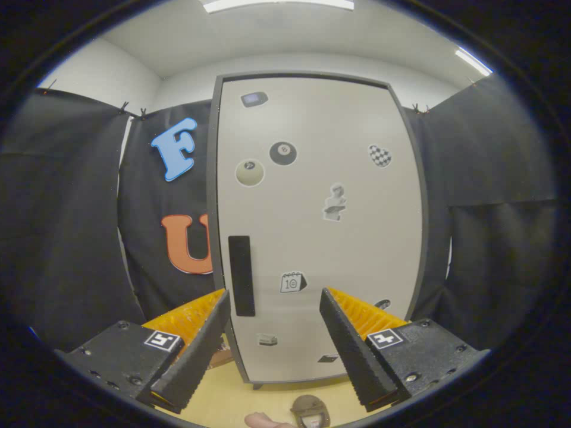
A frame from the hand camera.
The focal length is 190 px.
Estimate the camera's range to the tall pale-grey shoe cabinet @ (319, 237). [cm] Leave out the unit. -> 29
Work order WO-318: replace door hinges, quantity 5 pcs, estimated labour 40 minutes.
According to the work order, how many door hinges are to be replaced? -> The work order calls for 5 pcs of door hinges to be replaced.
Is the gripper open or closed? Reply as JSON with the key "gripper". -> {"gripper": "open"}
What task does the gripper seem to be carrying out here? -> It seems to be approaching a pale door or panel with a dark handle, perhaps to open it.
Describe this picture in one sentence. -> A two-fingered gripper with yellow parts faces a pale, dark-framed cabinet-like door dotted with stickers, with black curtains and large blue and orange letters beside it.
